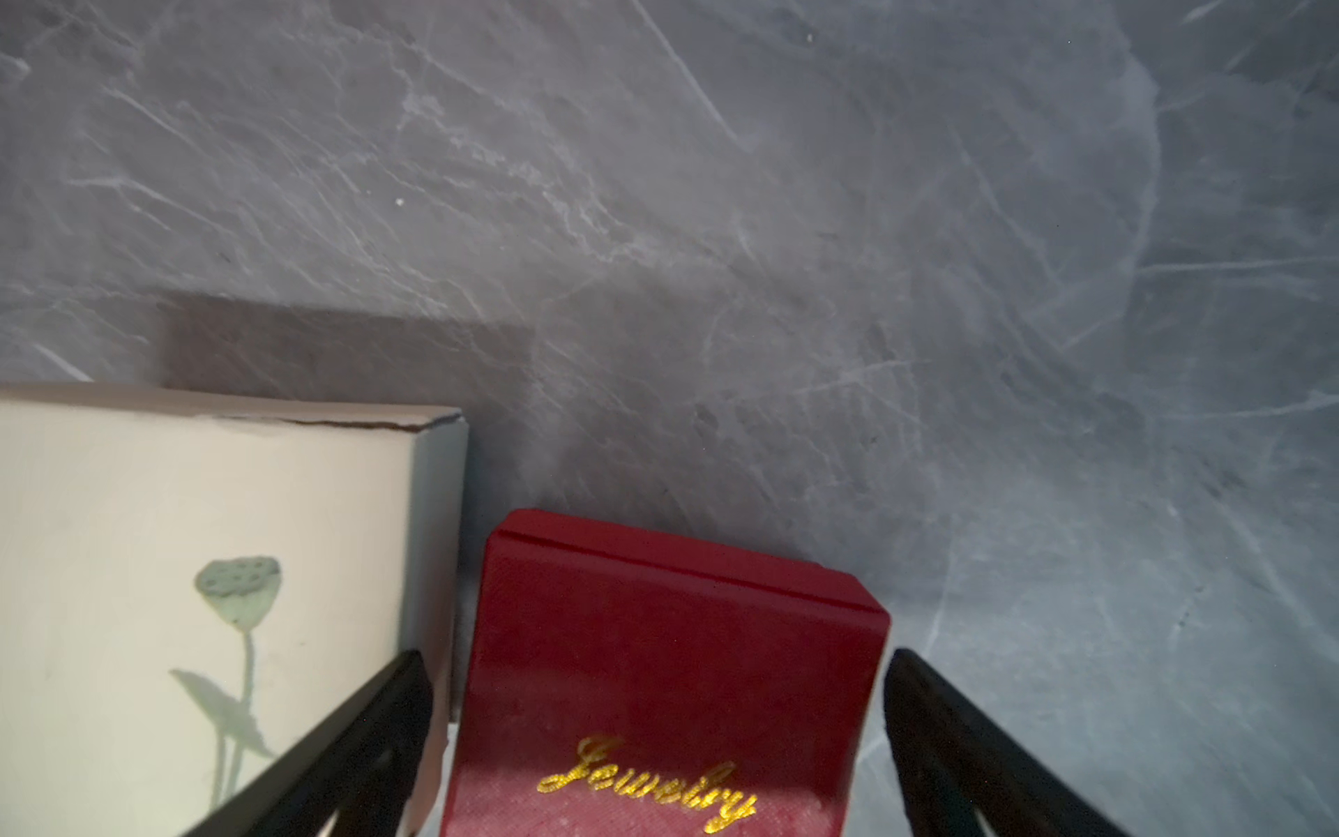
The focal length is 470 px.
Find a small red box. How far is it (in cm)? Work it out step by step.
Location: (667, 653)
Edges: (469, 670), (860, 733)
Size in the image = √((860 − 469)² + (733 − 670)²) = 396 px
Real size ≈ 8.0 cm
Depth = focal length × real size / size in the image = 470 × 8.0 / 396 = 9.5 cm
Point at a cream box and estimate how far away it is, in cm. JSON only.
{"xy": [182, 579], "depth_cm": 9.2}
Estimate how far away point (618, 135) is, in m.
0.124
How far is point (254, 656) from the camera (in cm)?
9.3
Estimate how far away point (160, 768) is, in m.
0.093
